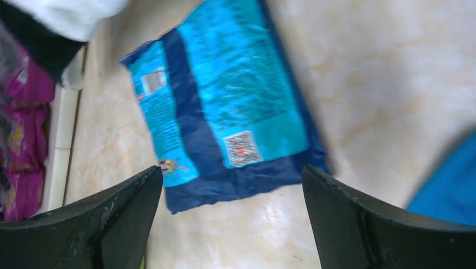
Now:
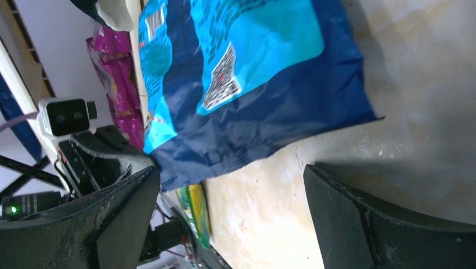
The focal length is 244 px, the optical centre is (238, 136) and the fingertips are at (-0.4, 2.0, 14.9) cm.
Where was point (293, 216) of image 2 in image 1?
[258, 255]
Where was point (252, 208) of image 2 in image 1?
[214, 256]
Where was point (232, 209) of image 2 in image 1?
[184, 261]
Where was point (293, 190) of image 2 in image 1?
[260, 234]
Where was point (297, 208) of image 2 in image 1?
[263, 248]
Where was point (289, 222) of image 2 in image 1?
[254, 261]
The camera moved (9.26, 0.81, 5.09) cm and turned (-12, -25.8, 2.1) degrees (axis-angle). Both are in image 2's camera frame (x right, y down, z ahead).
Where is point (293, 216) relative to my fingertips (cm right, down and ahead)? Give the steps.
Match in image 1: (258, 255)
Lens distortion: small
Corrected for the turn = (258, 255) rotated by (12, 25.8, -2.1) degrees = (379, 206)
Shift in x = 379 - 293 = 86 px
Pixels from centre = 379 - 238 = 141 px
Depth = (focal length * move right - pixels from centre * move ahead) / shift = (244 * 9.26 - 141 * 5.09) / 86 = (2259.44 - 717.69) / 86 = 1541.75 / 86 = 17.9 cm
Right of the camera = (x - centre x) * depth / focal length = (293 - 238) * 17.9 / 244 = 4.0 cm
Down from the camera = (y - centre y) * depth / focal length = (216 - 136) * 17.9 / 244 = 5.9 cm
From the fingertips = (right, down, depth) - fingertips = (4.0, 5.9, 17.9) - (-0.4, 2.0, 14.9) = (4.4, 3.9, 3.0) cm
Between the fingers? no
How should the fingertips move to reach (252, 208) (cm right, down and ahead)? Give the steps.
Match in image 1: (214, 256)
Lens distortion: small
Corrected for the turn = (214, 256) rotated by (12, 25.8, -2.1) degrees = (329, 201)
Shift in x = 329 - 252 = 77 px
Pixels from centre = 329 - 238 = 91 px
Depth = (focal length * move right - pixels from centre * move ahead) / shift = (244 * 9.26 - 91 * 5.09) / 77 = (2259.44 - 463.19) / 77 = 1796.25 / 77 = 23.3 cm
Right of the camera = (x - centre x) * depth / focal length = (252 - 238) * 23.3 / 244 = 1.3 cm
Down from the camera = (y - centre y) * depth / focal length = (208 - 136) * 23.3 / 244 = 6.9 cm
From the fingertips = (right, down, depth) - fingertips = (1.3, 6.9, 23.3) - (-0.4, 2.0, 14.9) = (1.7, 4.9, 8.4) cm
Between the fingers? no
